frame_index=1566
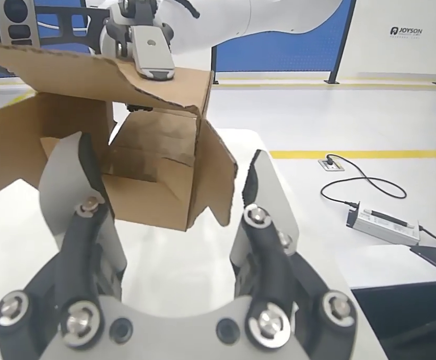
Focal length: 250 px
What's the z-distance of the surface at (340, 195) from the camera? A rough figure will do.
About 146 cm.
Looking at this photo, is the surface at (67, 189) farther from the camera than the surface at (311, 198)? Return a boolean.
False
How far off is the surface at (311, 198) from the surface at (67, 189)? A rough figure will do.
About 144 cm.
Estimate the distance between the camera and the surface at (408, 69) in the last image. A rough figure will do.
About 319 cm.
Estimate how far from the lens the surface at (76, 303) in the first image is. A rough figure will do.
About 6 cm.
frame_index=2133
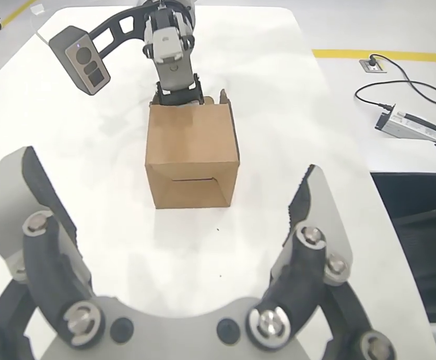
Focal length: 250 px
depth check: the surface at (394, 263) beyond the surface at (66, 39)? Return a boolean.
True
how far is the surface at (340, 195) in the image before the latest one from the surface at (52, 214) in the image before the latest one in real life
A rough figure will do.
About 155 cm.
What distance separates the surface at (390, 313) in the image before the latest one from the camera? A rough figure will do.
About 61 cm.
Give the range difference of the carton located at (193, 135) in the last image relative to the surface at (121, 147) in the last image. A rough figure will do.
About -9 cm.
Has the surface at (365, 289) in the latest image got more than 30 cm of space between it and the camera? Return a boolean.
False
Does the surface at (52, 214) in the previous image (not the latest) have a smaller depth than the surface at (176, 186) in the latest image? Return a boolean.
True
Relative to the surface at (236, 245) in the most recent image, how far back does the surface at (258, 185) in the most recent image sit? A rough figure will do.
About 4 cm.
